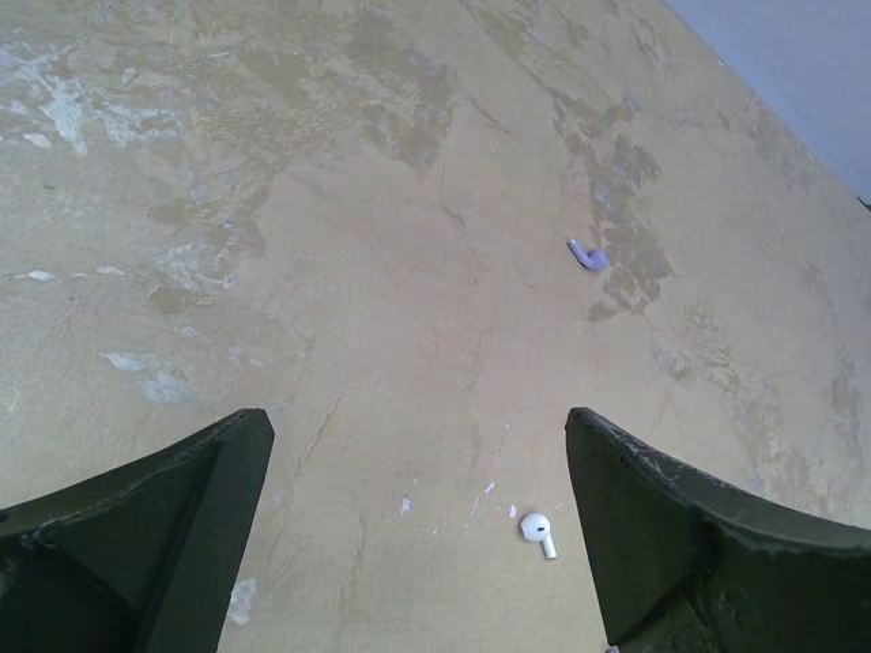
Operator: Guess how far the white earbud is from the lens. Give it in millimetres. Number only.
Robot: 303
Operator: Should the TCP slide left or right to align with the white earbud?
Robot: right
